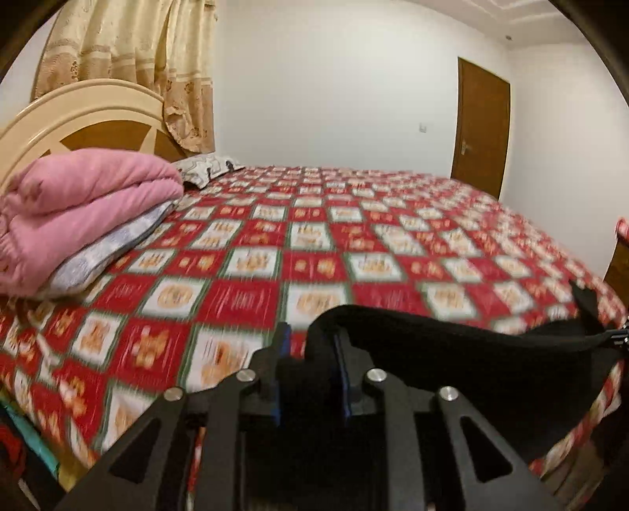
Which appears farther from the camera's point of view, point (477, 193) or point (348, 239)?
point (477, 193)

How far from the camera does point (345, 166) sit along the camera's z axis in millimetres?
2196

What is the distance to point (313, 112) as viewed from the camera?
1914mm

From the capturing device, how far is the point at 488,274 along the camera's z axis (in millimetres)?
381

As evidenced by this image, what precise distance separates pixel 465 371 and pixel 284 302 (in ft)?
0.718

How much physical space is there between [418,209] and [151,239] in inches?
30.67

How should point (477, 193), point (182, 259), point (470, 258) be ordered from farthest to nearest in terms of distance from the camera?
point (477, 193), point (470, 258), point (182, 259)

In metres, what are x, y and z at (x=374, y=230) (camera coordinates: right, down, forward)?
(0.147, -0.083, 0.516)

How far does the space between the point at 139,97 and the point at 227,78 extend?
55.92 inches

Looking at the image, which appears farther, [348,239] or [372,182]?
[372,182]

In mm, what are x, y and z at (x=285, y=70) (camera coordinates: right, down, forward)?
(-207, -1837, 1676)

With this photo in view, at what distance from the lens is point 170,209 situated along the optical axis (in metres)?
0.568

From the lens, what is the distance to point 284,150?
2.088 metres

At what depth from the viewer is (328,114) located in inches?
76.04

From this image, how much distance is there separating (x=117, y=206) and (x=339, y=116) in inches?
85.53

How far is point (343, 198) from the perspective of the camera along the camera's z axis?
2.421 ft

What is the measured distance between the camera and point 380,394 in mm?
68

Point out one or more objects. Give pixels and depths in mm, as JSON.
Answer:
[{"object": "bedspread", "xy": [314, 236], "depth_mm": 476}]
